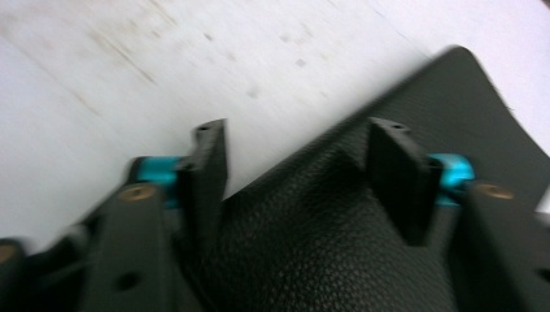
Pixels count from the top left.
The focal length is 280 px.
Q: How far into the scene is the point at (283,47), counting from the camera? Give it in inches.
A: It's 5.4 in away.
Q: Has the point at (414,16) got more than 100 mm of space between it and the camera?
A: yep
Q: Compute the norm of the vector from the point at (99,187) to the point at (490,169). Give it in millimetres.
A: They're about 189 mm apart.
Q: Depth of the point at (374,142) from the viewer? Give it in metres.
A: 0.104 m or so.
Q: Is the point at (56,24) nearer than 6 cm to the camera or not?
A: nope
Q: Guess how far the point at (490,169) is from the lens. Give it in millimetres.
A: Somewhere near 156 mm.
